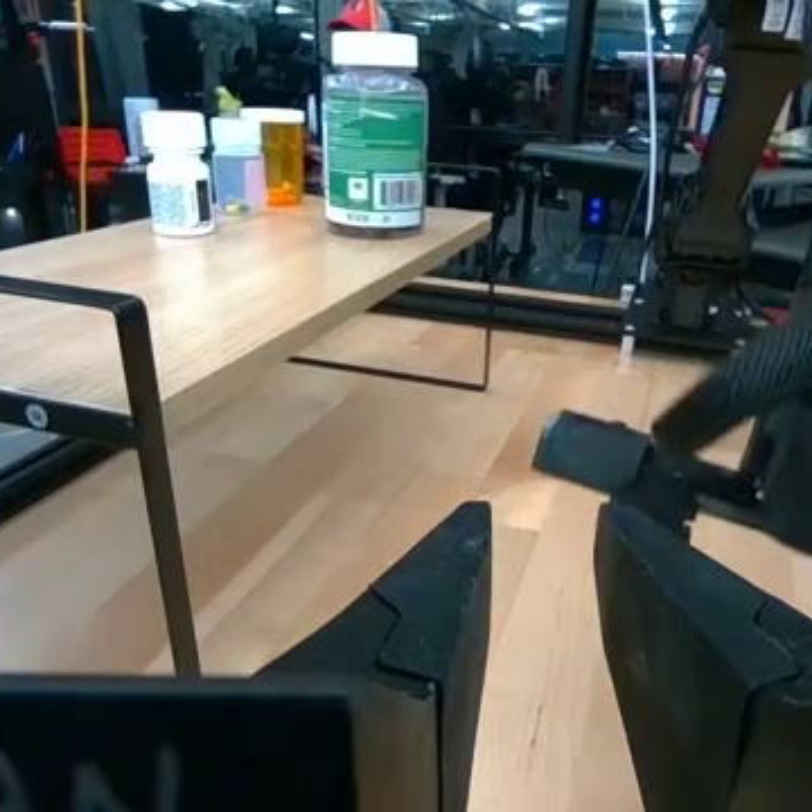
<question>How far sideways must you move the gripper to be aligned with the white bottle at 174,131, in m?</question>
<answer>From here, 0.193 m to the left.</answer>
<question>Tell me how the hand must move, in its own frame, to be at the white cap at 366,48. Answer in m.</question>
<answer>Go 0.084 m to the left, 0.115 m up and 0.415 m forward.</answer>
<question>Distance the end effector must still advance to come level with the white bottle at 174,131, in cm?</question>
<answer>About 36.4 cm.</answer>
